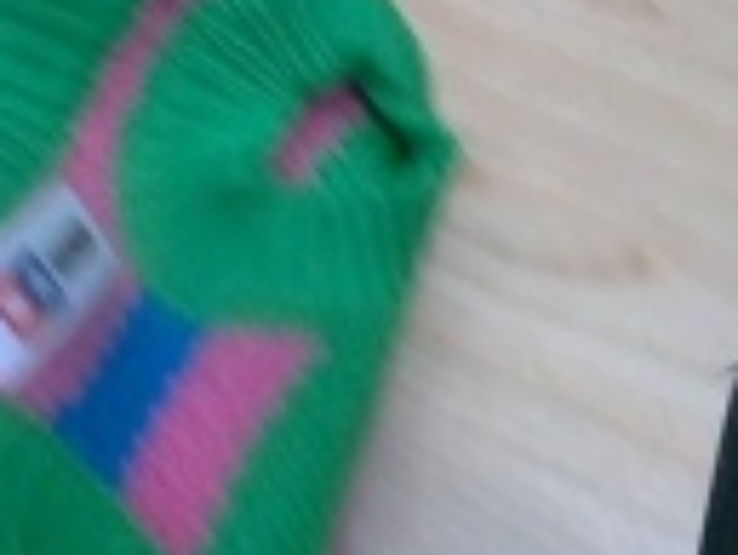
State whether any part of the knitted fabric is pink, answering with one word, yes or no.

Yes

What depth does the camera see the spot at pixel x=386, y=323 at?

19.0 centimetres

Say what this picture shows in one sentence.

A blurry close-up shows a green ribbed knitted item with pink and blue stripes and a whitish label, lying on a pale wood-grain surface.

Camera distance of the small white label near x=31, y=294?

15.9 centimetres

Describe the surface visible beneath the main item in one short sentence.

It is a pale, light-coloured surface with a wood grain.

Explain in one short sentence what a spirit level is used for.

A spirit level is used to check whether a surface is perfectly horizontal or vertical.

